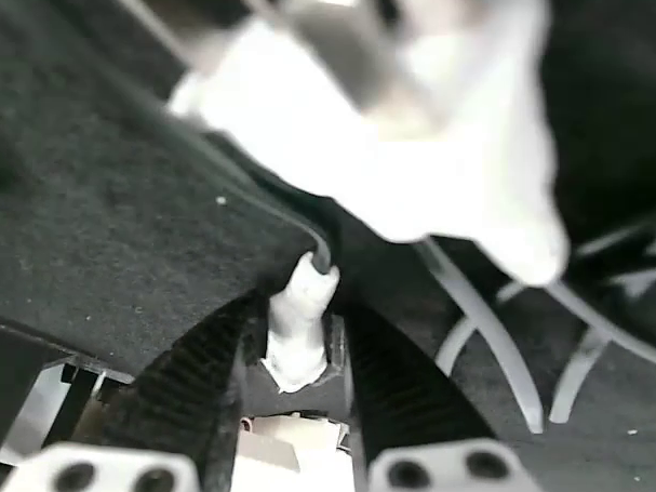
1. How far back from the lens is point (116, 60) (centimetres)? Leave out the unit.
6.4
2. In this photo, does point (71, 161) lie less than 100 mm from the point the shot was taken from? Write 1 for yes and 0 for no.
1
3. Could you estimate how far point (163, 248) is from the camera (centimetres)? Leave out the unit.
10.8
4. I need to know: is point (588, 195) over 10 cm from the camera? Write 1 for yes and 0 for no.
0
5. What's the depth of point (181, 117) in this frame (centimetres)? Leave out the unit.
7.1
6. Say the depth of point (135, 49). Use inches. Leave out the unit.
2.4
